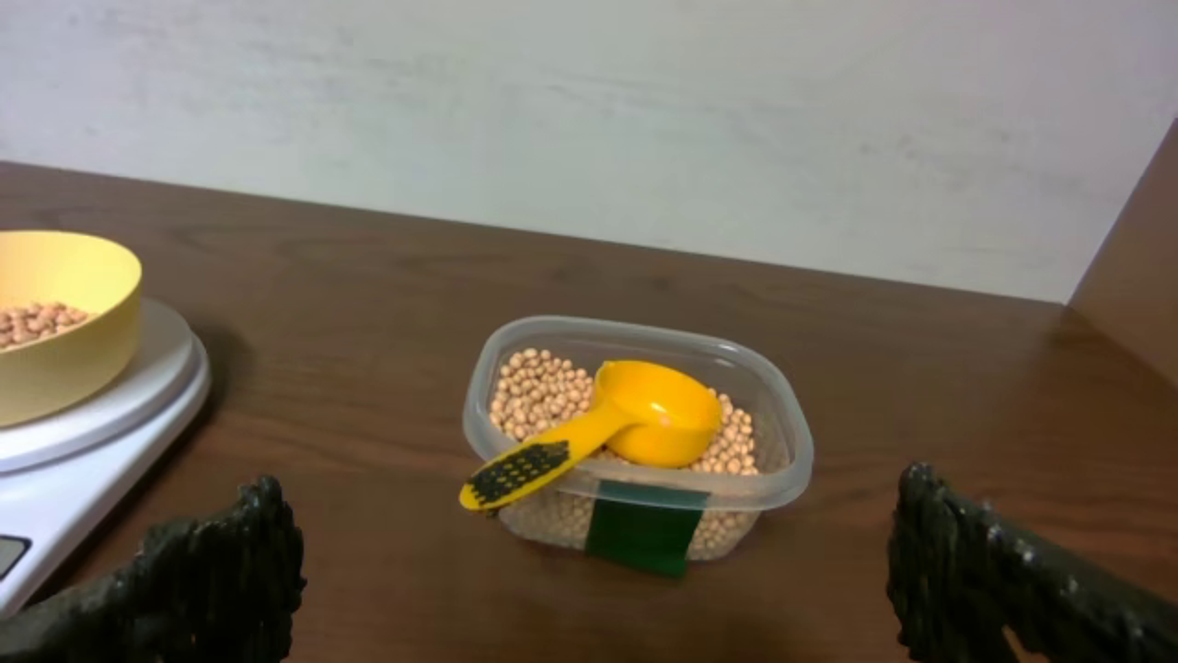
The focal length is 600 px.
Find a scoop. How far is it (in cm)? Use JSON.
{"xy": [652, 415], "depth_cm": 28.2}
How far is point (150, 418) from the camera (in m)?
0.292
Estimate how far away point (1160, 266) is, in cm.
55.2
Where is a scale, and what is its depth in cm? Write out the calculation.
Pixel: (80, 453)
Opposite edges: (38, 418), (122, 495)
Size in the image = sqrt((122 - 38)**2 + (495 - 418)**2) = 114 px
Physical size ~ 4.9 cm
Depth = focal length * physical size / size in the image = 600 * 4.9 / 114 = 25.8 cm
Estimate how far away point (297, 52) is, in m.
0.524
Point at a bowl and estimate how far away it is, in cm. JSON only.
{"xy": [67, 267], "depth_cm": 31.1}
